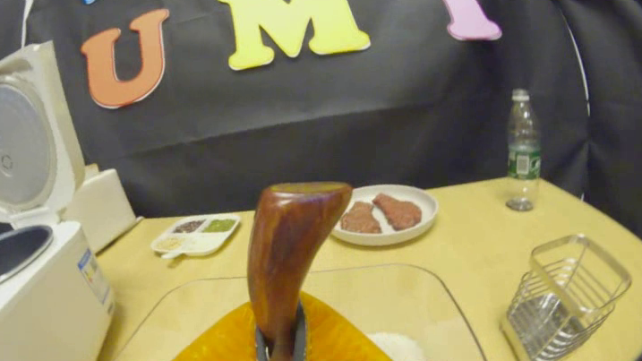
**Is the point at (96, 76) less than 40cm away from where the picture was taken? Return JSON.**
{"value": false}

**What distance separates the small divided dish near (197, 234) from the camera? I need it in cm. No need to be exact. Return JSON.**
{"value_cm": 50}

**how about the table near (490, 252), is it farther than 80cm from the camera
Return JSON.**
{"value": false}

